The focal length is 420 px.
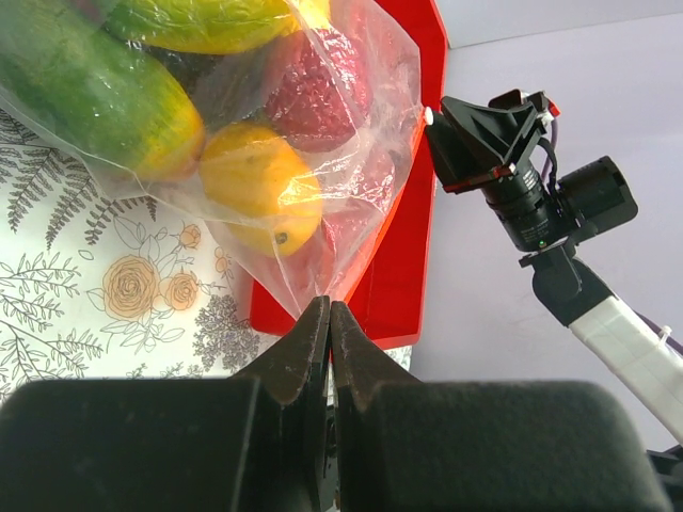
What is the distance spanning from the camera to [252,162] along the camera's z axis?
157mm

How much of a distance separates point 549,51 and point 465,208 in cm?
35.8

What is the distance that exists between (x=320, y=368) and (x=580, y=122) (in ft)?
2.93

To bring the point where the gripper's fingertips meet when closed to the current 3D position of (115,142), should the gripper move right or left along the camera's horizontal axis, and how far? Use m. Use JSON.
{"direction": "left", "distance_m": 0.082}

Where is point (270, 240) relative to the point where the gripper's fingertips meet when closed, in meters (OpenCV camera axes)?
(-0.022, -0.025, 0.007)

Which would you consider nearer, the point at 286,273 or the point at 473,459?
the point at 473,459

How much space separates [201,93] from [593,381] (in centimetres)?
78.9

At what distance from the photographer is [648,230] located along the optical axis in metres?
0.71

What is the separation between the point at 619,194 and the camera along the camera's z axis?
1.163 ft

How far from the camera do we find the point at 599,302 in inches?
16.26

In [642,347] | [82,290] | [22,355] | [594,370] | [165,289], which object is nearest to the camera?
[22,355]

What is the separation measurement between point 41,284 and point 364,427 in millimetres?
229

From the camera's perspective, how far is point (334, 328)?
0.11 m

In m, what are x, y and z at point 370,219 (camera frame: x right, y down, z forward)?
(0.015, -0.016, 0.162)

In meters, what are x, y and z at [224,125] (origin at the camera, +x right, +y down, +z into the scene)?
(-0.043, -0.053, 0.166)

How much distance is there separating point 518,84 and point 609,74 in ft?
0.52

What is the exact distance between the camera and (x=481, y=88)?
2.909ft

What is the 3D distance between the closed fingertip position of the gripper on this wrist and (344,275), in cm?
1.4

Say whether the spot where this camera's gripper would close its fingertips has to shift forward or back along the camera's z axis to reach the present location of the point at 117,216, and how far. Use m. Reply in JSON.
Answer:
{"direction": "forward", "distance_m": 0.097}

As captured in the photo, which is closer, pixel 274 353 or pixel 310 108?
pixel 274 353

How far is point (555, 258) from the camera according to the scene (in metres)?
0.41

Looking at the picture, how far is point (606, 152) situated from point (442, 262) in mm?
359

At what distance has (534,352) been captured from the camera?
76.0 centimetres

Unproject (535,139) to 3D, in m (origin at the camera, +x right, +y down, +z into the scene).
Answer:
(0.183, -0.109, 0.376)

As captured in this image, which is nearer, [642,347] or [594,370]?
[642,347]

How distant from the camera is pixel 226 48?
0.16 metres

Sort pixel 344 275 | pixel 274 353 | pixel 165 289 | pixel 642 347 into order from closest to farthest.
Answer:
1. pixel 274 353
2. pixel 344 275
3. pixel 165 289
4. pixel 642 347
